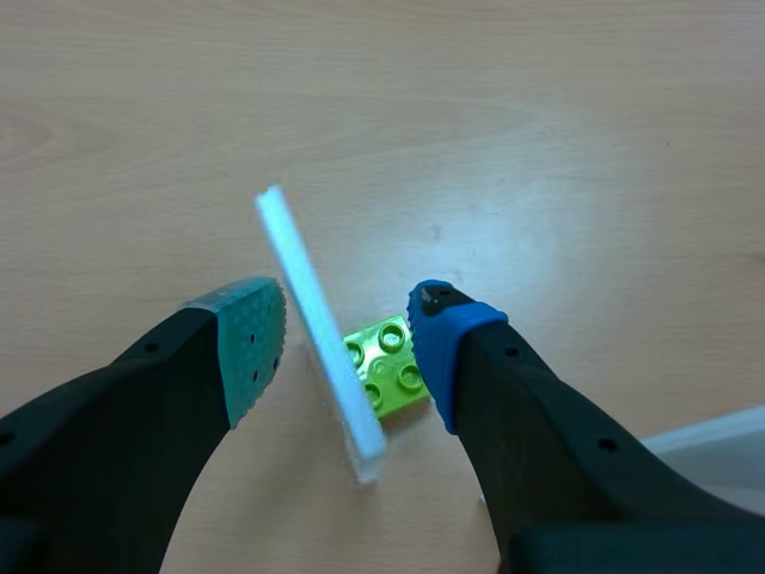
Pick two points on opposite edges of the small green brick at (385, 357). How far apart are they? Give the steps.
Actual size ≈ 3.2 cm
Endpoints: (372, 325), (406, 407)
Size in pixels = √((406 − 372)² + (407 − 325)²) = 89 px
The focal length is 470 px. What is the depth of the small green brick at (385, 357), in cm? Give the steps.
Distance = focal length × actual size / size in pixels = 470 × 3.2 / 89 = 16.9 cm
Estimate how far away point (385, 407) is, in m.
0.17
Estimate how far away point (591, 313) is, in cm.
20.2
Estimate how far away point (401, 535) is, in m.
0.17
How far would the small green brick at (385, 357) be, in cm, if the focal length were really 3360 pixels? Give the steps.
Distance = focal length × actual size / size in pixels = 3360 × 3.2 / 89 = 120.8 cm
